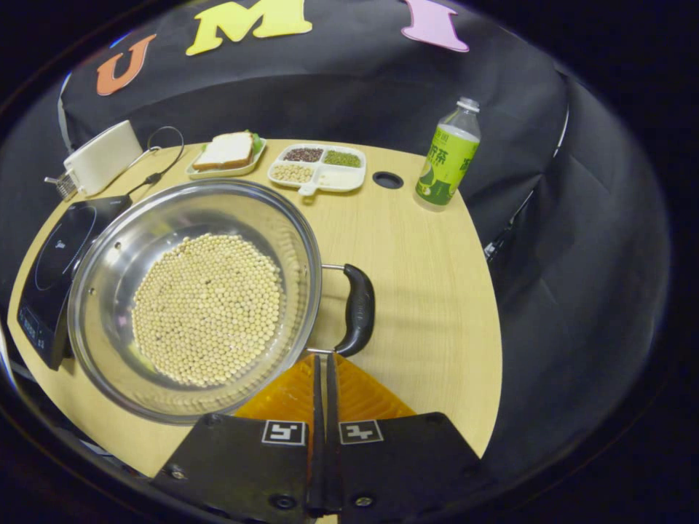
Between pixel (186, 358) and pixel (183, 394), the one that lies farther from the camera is pixel (186, 358).
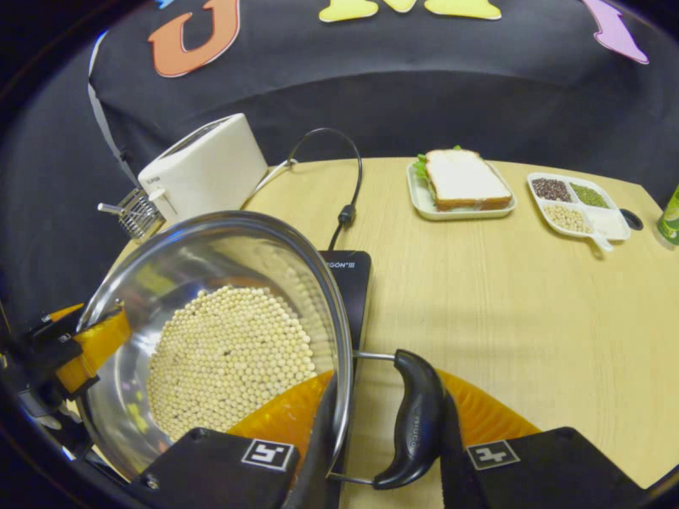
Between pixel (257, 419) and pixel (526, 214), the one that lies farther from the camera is pixel (526, 214).
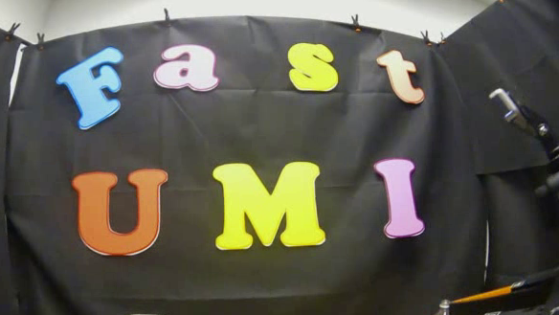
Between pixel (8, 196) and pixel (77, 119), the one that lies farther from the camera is pixel (77, 119).
